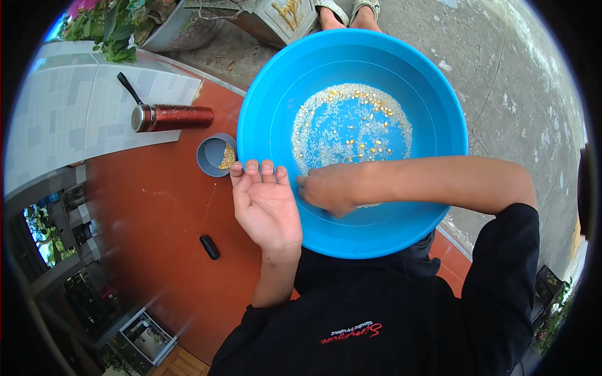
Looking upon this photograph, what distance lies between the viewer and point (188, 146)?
2.051ft

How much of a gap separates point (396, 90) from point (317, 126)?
0.191 meters

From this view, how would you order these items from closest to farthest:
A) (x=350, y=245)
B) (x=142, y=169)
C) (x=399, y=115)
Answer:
(x=350, y=245) → (x=399, y=115) → (x=142, y=169)

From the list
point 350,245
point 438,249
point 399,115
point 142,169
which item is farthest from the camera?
point 142,169

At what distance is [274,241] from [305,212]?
0.410 feet

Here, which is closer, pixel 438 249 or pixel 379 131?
pixel 379 131

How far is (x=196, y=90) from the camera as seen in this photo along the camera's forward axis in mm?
543

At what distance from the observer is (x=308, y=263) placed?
1.356ft

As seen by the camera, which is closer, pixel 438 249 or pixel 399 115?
pixel 399 115

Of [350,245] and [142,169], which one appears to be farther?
[142,169]

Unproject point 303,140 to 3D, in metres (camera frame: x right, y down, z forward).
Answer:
(0.009, -0.114, 0.416)

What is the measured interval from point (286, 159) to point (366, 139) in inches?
6.92

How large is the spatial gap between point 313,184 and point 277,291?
0.659 feet

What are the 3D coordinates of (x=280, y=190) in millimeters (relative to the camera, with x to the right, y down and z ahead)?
(-27, -3, 287)

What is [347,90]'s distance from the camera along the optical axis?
14.57 inches

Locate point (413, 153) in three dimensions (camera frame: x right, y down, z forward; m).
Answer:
(0.248, -0.085, 0.356)

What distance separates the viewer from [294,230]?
26.4cm

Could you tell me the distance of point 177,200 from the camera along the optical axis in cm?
71.5

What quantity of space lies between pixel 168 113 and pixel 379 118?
0.502m

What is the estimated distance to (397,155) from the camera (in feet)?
1.210

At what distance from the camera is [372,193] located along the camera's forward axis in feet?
0.773

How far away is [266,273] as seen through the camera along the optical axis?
0.290 metres

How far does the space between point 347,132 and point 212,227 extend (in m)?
0.604
